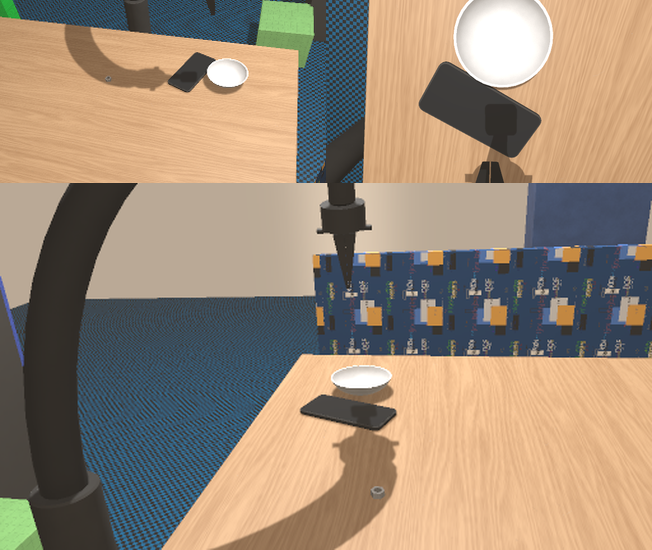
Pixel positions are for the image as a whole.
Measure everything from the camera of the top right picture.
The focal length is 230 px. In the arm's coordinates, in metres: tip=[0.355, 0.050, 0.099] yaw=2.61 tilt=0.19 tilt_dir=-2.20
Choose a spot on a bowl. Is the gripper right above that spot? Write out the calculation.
Bowl: pixel (502, 40)
Spot straight below the gripper: (489, 76)
Gap right in the picture: about 0.016 m
Gap up in the picture: about 0.043 m
Picture right, in the arm's axes = (cos(yaw), sin(yaw)) = (cos(2.61), sin(2.61)) = (-0.862, 0.507)
Picture up, in the arm's axes = (-sin(yaw), cos(yaw)) = (-0.507, -0.862)
Move = gap right * picture right + gap up * picture up = 0.016 * (-0.862, 0.507) + 0.043 * (-0.507, -0.862) = (-0.036, -0.029) m
New position = tip + move = (0.355, 0.050) + (-0.036, -0.029) = (0.319, 0.021) m
Length of the move = sqrt((-0.036)^2 + (-0.029)^2) = 0.046 m
Lined up (within 0.02 m)? 0.046 >= 0.02, so no
